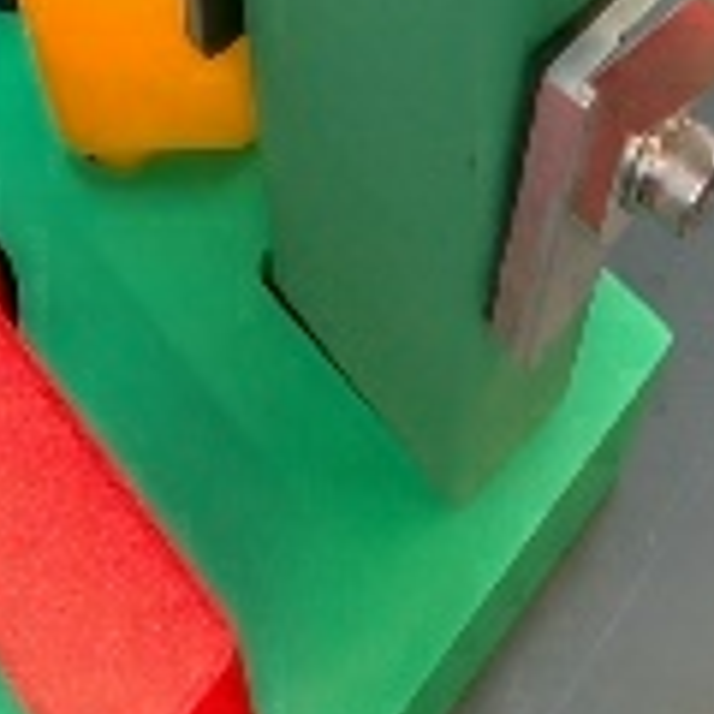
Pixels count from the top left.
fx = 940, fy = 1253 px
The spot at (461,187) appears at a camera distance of 0.133 metres.
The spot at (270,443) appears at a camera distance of 0.190 metres.
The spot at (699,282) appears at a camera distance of 0.268 metres.
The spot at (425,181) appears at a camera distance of 0.138 metres.
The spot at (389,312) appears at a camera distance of 0.166 metres.
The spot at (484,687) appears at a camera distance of 0.221 metres.
